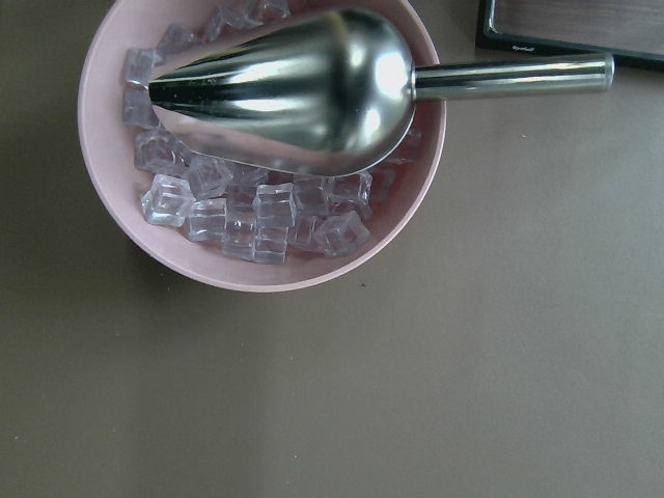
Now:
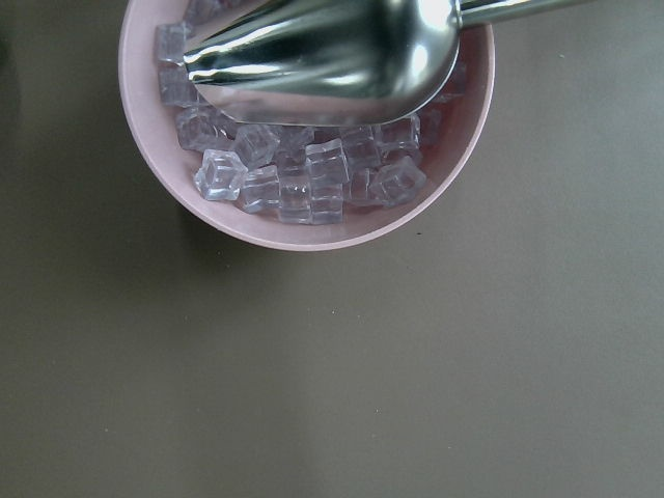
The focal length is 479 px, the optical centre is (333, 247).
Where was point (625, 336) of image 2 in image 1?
[550, 416]
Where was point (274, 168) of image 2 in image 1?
[224, 201]
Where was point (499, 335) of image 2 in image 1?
[428, 398]
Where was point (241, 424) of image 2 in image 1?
[155, 453]
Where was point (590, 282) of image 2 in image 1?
[523, 358]
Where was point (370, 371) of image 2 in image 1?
[295, 417]
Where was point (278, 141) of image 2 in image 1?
[232, 176]
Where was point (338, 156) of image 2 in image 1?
[287, 200]
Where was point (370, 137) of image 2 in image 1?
[320, 187]
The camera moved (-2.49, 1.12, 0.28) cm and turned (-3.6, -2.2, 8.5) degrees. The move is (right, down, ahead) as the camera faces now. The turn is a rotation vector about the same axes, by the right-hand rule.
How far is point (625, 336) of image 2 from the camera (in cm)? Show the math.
Same point in image 1: (550, 416)
Lens distortion: small
Without the rotation = (550, 416) rotated by (3.6, 2.2, -8.5) degrees = (589, 351)
Disparity in x = 589 − 625 = -36 px
Pixels from centre = 589 − 333 = 256 px
Depth = (focal length × move right − pixels from centre × move ahead) ÷ disparity = (479 × (-2.49) − 256 × 0.28) ÷ (-36) = (-1192.71 − 71.68) ÷ (-36) = -1264.39 ÷ (-36) = 35.1 cm
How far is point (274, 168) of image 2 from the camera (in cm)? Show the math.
Same point in image 1: (224, 201)
Lens distortion: small
Without the rotation = (224, 201) rotated by (3.6, 2.2, -8.5) degrees = (235, 186)
Disparity in x = 235 − 274 = -39 px
Pixels from centre = 235 − 333 = -98 px
Depth = (focal length × move right − pixels from centre × move ahead) ÷ disparity = (479 × (-2.49) − (-98) × 0.28) ÷ (-39) = (-1192.71 − (-27.44)) ÷ (-39) = -1165.27 ÷ (-39) = 29.9 cm
